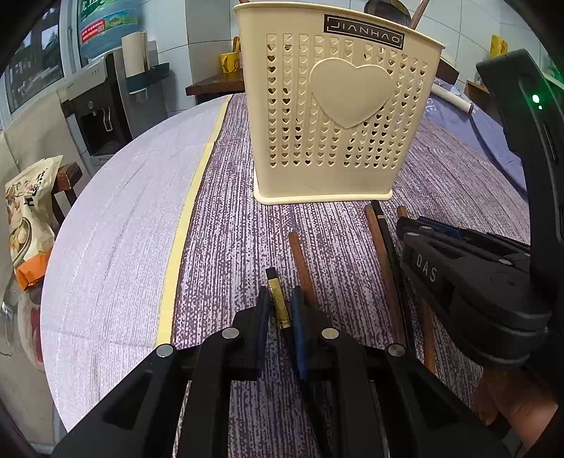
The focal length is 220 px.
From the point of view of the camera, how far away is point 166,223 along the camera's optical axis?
0.168m

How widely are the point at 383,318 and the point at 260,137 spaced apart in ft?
0.469

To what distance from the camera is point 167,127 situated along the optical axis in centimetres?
30.8

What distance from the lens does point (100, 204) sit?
189mm

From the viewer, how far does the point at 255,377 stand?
65 mm

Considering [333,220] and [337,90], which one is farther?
[333,220]

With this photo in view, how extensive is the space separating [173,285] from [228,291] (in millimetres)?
40

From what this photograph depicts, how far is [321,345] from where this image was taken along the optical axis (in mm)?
73

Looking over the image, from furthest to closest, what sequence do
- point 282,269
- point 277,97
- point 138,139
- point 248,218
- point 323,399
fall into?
point 138,139
point 248,218
point 282,269
point 277,97
point 323,399

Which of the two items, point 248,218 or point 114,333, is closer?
point 114,333

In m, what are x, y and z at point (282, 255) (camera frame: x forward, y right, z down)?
(0.150, 0.000, 0.013)

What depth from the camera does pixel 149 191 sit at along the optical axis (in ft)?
0.648

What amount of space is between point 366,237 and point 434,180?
6.20 inches

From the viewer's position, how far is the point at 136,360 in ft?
0.317

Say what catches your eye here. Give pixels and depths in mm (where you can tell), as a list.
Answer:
- cream perforated utensil holder (335,116): 123 mm
- brown chopstick (301,262): 146 mm
- snack bag (26,211)
- water dispenser (102,106)
- gold band (279,303)

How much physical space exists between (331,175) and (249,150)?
11.9 centimetres

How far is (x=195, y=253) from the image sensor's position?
0.150m

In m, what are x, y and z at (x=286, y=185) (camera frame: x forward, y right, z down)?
(0.171, 0.004, -0.041)
